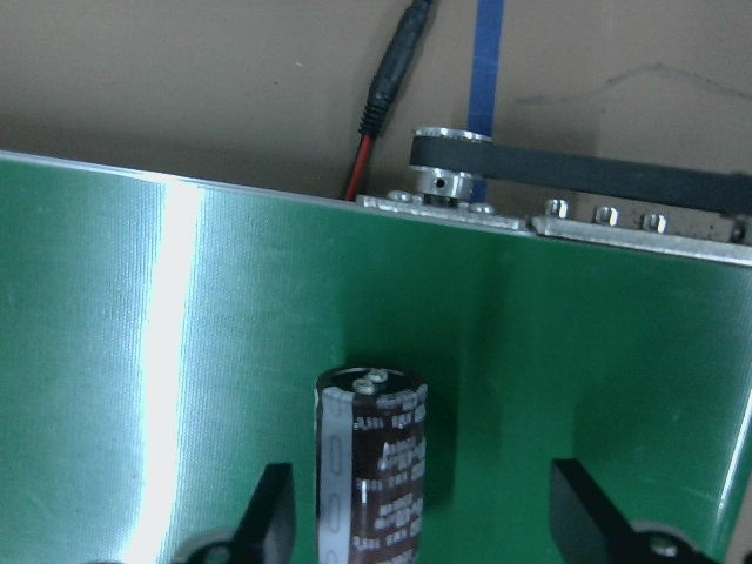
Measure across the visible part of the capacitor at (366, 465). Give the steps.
Physical size ≈ 2.9 cm
Endpoints: (316, 465), (424, 465)
Apparent size = 424 - 316 = 108 px
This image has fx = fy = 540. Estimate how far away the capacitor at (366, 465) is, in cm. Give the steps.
Depth = focal length · physical size / apparent size = 540 · 2.9 / 108 = 14.5 cm
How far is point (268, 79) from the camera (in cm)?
22.1
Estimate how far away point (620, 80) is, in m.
0.21
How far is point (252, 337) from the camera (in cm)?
16.7
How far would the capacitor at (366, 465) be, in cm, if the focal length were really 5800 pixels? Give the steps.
Depth = focal length · physical size / apparent size = 5800 · 2.9 / 108 = 155.7 cm
